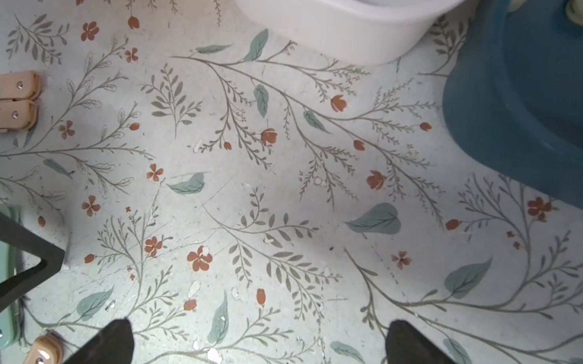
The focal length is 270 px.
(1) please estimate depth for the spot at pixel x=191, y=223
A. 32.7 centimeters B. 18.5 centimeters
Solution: B.
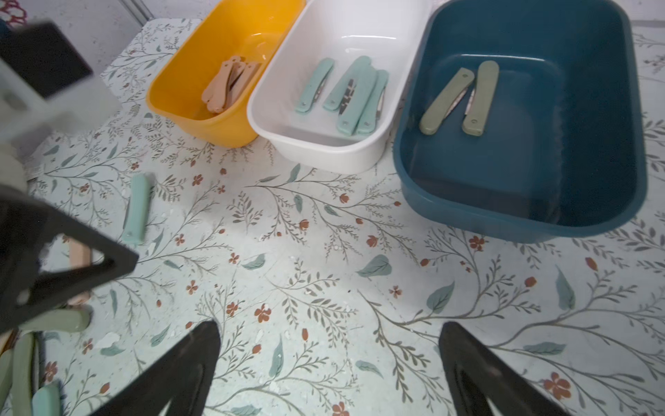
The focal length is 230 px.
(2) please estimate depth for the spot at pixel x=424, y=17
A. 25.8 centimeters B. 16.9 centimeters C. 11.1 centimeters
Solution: A.
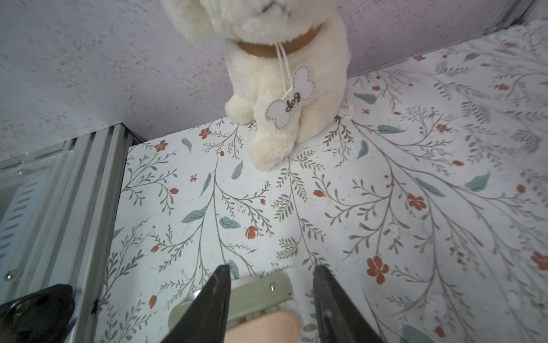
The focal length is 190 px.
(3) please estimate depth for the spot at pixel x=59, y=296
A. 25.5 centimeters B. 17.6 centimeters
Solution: B.
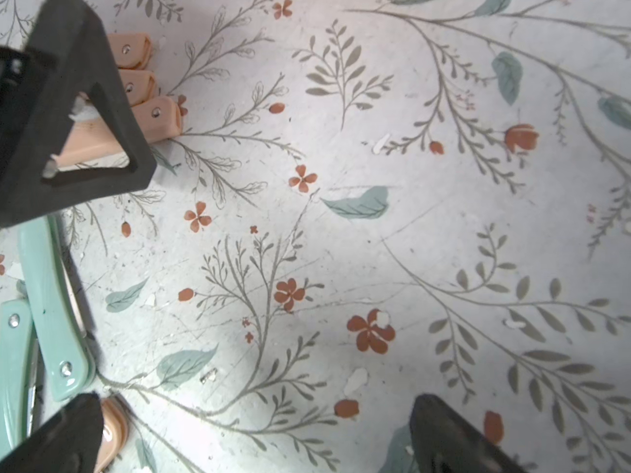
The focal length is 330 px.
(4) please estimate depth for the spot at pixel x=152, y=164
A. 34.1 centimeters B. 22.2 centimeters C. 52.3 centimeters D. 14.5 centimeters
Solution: D.
